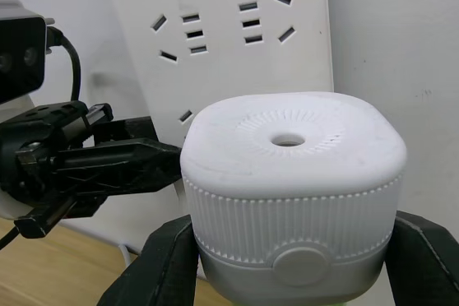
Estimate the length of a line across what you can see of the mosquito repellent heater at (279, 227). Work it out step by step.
Physical size ≈ 5.1 cm
Edge pixels: (194, 232), (394, 221)
Size in pixels = √((394 - 194)² + (232 - 221)²) = 200 px
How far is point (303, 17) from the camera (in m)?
0.128
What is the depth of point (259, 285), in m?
0.081
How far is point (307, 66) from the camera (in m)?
0.140
